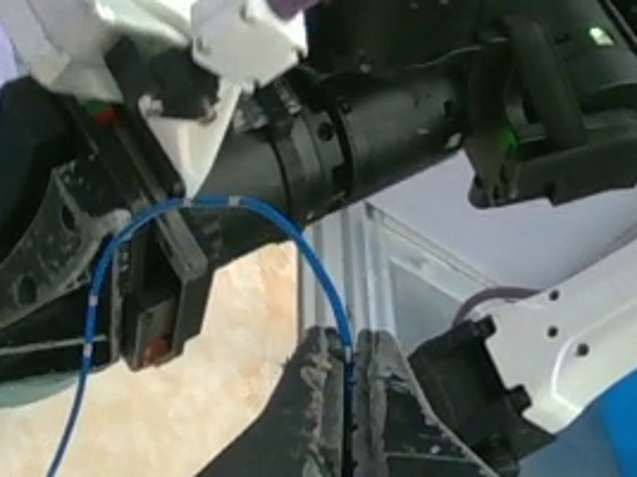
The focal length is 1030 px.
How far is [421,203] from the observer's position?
91.2 centimetres

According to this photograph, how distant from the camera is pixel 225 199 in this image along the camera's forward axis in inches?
11.76

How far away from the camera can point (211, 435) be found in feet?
2.039

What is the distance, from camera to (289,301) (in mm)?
756

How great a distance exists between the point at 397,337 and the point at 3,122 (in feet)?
1.837

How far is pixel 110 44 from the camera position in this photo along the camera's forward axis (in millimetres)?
223

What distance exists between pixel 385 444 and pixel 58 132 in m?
0.195

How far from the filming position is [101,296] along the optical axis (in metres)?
0.308

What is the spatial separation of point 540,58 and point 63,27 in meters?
0.158

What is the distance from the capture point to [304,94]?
1.032 ft

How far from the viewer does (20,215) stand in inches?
11.47

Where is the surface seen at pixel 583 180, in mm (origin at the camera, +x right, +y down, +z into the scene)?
(89, -20, 343)

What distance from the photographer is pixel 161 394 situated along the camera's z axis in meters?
0.614

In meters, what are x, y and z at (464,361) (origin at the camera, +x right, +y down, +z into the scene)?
(0.082, 0.069, 0.580)

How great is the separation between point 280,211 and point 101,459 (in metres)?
0.292

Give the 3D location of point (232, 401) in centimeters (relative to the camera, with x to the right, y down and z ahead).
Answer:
(-5.3, 10.2, 65.0)
